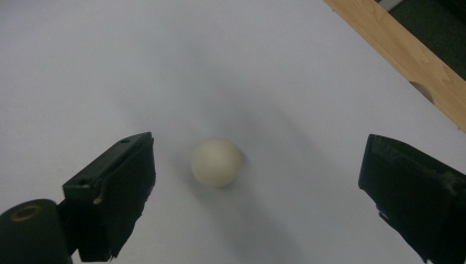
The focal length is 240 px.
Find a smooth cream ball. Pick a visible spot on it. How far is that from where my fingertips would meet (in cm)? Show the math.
Where the fingertips would meet: at (251, 145), depth ≈ 11.2 cm
Smooth cream ball: at (215, 160), depth ≈ 17.9 cm
Forward = object depth - fingertip depth = 17.9 - 11.2 = 6.7 cm
Right of the fingertips ≈ -2.1 cm
Down from the fingertips ≈ 1.5 cm
Straight-line distance = sqrt(forward^2 + right^2 + down^2) = sqrt(6.7^2 + (-2.1)^2 + 1.5^2) = 7.2 cm
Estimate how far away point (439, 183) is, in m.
0.07
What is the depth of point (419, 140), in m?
0.26
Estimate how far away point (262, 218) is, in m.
0.21
